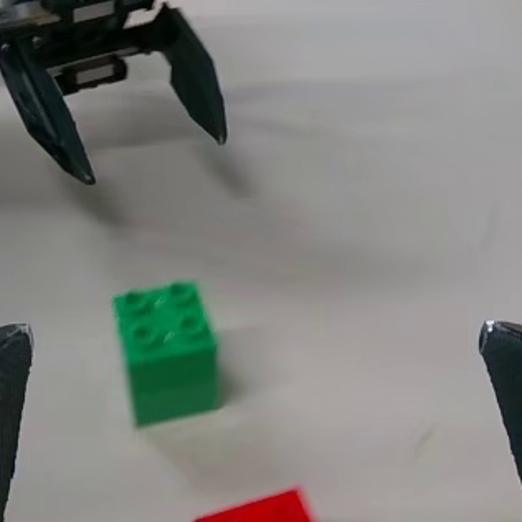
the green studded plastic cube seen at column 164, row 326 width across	30 mm
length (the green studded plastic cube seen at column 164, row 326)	44 mm
